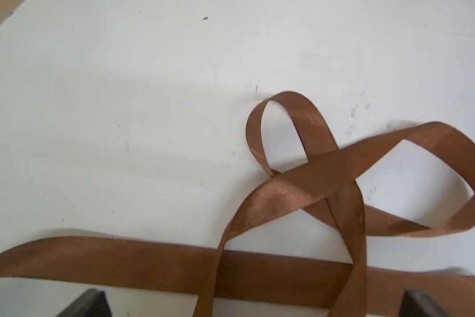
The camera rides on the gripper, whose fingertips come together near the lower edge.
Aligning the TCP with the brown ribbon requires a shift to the right.
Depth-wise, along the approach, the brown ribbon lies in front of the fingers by 36 mm.
